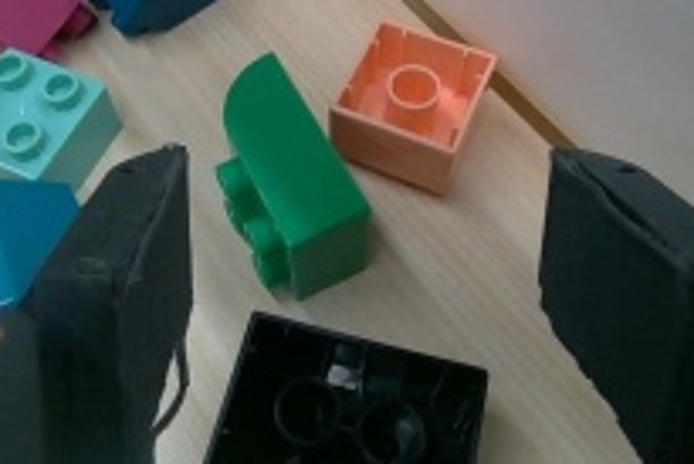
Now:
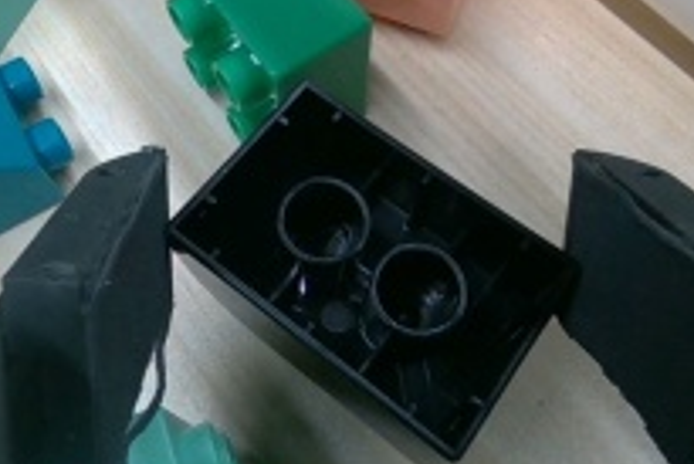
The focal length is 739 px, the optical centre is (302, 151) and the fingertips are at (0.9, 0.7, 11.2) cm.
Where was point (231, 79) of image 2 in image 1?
[256, 241]
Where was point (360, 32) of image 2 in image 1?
[361, 214]
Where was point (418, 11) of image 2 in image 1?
[422, 175]
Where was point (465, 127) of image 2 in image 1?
[457, 270]
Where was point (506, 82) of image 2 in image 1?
[493, 234]
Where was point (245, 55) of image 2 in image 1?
[270, 222]
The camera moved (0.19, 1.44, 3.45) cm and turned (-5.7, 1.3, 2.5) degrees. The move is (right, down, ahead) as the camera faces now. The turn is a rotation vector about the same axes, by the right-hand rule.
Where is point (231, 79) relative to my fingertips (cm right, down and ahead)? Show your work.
In image 1: (256, 241)
Lens distortion: small
With the camera's turn undone = (256, 241) rotated by (5.7, -1.3, -2.5) degrees = (242, 169)
Disparity in y = 169 - 79 = 90 px
Pixels from centre = 169 - 151 = 18 px
Depth = (focal length · move down - pixels from centre · move ahead) / disparity = (739 · 1.44 - 18 · 3.45) / 90 = (1064.16 - 62.1) / 90 = 1002.06 / 90 = 11.1 cm
Right of the camera = (x - centre x) · depth / focal length = (231 - 302) · 11.1 / 739 = -1.1 cm
Down from the camera = (y - centre y) · depth / focal length = (79 - 151) · 11.1 / 739 = -1.1 cm
Offset = (right, down, depth) - fingertips = (-1.1, -1.1, 11.1) - (0.9, 0.7, 11.2) = (-2.0, -1.8, -0.1) cm
Between the fingers? maybe
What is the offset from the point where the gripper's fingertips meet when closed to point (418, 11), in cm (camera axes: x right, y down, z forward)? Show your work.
In image 1: (422, 175)
Lens distortion: small
With the camera's turn undone = (422, 175) rotated by (5.7, -1.3, -2.5) degrees = (404, 97)
Disparity in y = 97 - 11 = 86 px
Pixels from centre = 97 - 151 = -54 px
Depth = (focal length · move down - pixels from centre · move ahead) / disparity = (739 · 1.44 - (-54) · 3.45) / 86 = (1064.16 - (-186.3)) / 86 = 1250.46 / 86 = 14.5 cm
Right of the camera = (x - centre x) · depth / focal length = (418 - 302) · 14.5 / 739 = 2.3 cm
Down from the camera = (y - centre y) · depth / focal length = (11 - 151) · 14.5 / 739 = -2.7 cm
Offset = (right, down, depth) - fingertips = (2.3, -2.7, 14.5) - (0.9, 0.7, 11.2) = (1.4, -3.4, 3.3) cm
Between the fingers? no
